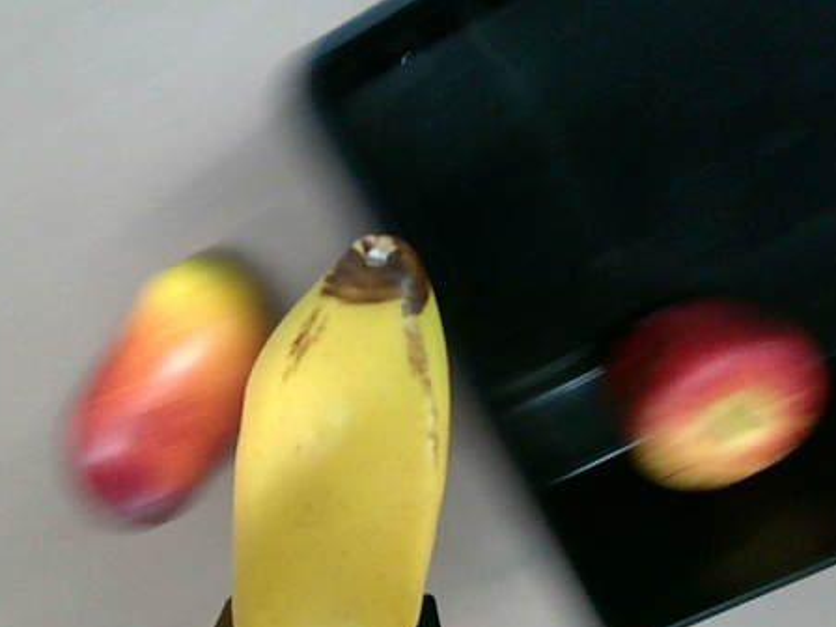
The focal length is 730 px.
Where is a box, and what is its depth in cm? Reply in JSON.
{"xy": [650, 191], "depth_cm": 29.8}
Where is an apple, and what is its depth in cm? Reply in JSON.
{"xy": [719, 394], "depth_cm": 27.2}
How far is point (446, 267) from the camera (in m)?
0.31
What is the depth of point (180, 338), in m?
0.27
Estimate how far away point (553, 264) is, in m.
0.31
